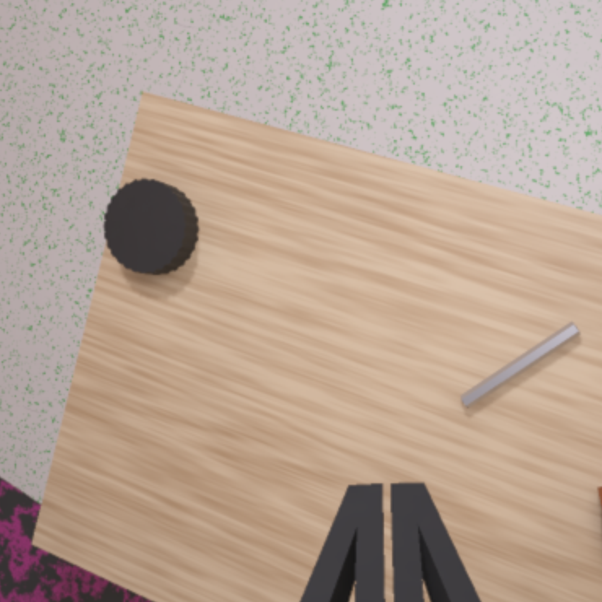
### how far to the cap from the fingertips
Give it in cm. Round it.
36 centimetres

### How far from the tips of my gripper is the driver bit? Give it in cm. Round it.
28 centimetres

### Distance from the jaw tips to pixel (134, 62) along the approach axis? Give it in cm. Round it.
39 centimetres

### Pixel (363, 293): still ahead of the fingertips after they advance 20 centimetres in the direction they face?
yep

